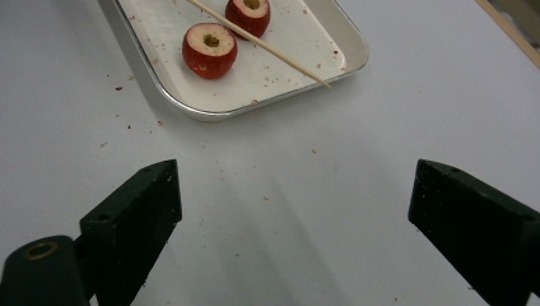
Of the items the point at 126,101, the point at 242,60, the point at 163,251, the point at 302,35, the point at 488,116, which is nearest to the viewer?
the point at 163,251

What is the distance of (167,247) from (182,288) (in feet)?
0.061

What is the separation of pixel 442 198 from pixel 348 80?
0.468 feet

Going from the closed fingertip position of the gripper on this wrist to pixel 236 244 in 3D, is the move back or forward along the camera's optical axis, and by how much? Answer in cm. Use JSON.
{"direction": "forward", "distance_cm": 2.0}

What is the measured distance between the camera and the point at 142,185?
0.071 m

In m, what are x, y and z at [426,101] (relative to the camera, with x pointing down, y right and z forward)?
(-0.042, 0.128, 0.223)

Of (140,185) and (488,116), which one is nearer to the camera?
(140,185)

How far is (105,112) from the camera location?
140mm

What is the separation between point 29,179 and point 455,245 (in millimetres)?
161

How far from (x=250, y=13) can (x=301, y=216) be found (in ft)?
0.413

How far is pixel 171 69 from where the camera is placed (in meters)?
0.160

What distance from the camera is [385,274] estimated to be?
0.490ft

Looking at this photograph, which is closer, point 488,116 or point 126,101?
point 126,101

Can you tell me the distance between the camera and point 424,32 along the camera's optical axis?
26.7 cm

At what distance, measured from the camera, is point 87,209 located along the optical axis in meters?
0.120

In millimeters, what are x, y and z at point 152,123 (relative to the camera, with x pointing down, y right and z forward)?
(-16, -62, 146)

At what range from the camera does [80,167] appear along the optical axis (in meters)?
0.126

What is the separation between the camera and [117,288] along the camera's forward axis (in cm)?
6.0

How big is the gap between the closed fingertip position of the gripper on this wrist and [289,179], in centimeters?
4.5

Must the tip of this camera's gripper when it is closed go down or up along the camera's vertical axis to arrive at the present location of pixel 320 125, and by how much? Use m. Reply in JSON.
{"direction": "up", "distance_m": 0.026}

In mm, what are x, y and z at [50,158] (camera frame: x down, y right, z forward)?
(2, -99, 124)

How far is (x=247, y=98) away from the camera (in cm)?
16.7

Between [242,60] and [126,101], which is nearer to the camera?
[126,101]

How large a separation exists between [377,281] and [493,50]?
0.972 ft

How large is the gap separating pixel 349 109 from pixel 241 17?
0.094m

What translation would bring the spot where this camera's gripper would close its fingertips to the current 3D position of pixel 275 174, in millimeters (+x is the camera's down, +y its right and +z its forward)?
(3, -5, 43)

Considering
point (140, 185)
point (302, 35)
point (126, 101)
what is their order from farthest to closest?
1. point (302, 35)
2. point (126, 101)
3. point (140, 185)
